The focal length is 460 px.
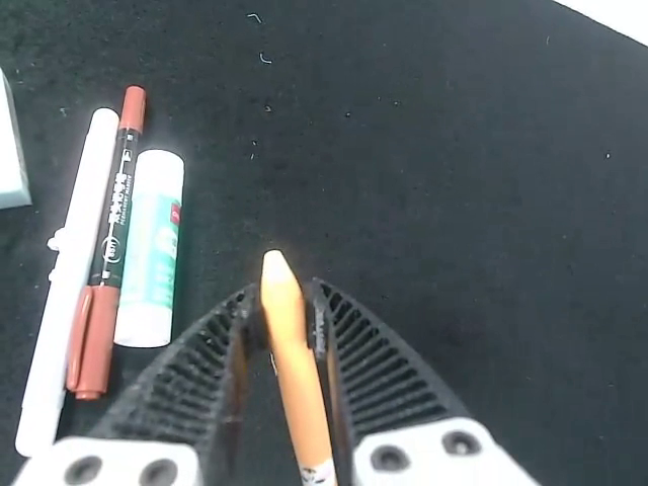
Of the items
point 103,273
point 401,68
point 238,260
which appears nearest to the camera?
point 103,273

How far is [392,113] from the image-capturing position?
272mm

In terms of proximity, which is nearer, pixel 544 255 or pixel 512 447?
pixel 512 447

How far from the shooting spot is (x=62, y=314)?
164mm

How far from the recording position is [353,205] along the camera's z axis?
0.238 metres

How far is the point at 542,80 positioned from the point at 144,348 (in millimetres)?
309

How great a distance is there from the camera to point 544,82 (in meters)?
0.325

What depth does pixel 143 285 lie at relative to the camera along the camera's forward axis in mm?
171

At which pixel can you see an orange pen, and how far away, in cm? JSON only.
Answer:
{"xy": [289, 343], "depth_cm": 12.8}

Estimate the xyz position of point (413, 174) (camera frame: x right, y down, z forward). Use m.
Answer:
(0.053, -0.034, 0.258)

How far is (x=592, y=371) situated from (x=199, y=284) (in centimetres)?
20.2

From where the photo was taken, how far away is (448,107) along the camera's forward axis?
0.288 meters

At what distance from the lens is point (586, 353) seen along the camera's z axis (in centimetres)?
24.2

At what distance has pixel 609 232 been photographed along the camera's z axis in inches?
11.13

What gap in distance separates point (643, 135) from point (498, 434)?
257 mm

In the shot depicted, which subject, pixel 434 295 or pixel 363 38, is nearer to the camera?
pixel 434 295

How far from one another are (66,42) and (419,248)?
7.98 inches

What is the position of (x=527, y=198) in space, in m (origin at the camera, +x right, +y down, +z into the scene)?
(0.124, -0.022, 0.275)

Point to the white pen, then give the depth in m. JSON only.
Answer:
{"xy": [66, 293], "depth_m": 0.168}
